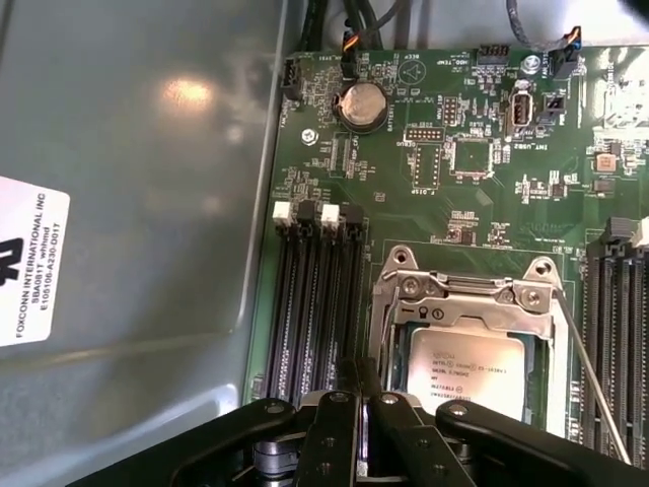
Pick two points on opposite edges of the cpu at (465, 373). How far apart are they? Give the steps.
True size: about 4.2 cm
Edges: (408, 369), (524, 378)
Apparent size = sqrt((524 - 408)^2 + (378 - 369)^2) = 116 px
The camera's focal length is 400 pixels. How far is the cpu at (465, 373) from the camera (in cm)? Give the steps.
Distance = focal length * true size / apparent size = 400 * 4.2 / 116 = 14.5 cm
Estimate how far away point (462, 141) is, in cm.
17.1
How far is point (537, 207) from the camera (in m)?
0.161
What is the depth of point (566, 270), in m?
0.156
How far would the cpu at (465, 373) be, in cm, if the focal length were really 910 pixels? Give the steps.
Distance = focal length * true size / apparent size = 910 * 4.2 / 116 = 32.9 cm
